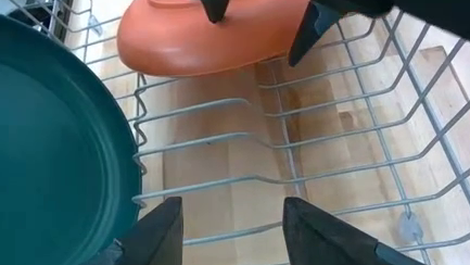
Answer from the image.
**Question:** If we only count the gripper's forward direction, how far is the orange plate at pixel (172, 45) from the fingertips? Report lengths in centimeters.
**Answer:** Approx. 13 cm

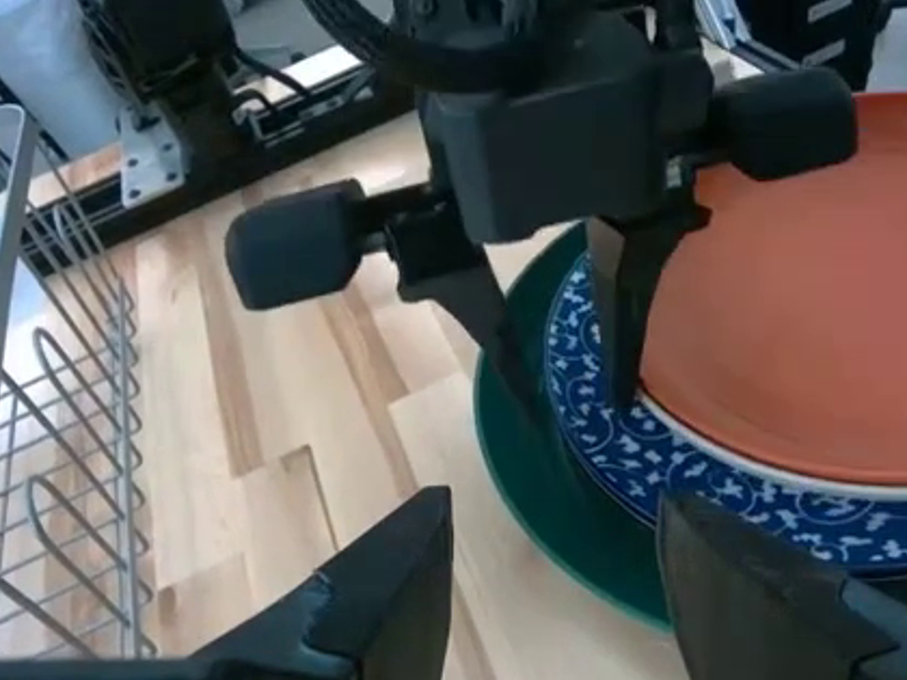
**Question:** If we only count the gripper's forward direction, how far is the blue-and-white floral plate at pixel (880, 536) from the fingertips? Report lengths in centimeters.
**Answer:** Approx. 10 cm

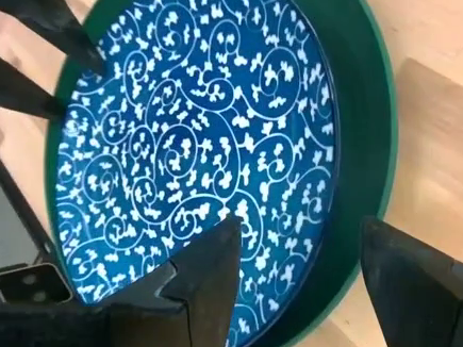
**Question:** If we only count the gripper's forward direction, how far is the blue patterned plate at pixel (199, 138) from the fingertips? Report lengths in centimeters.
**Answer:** Approx. 8 cm

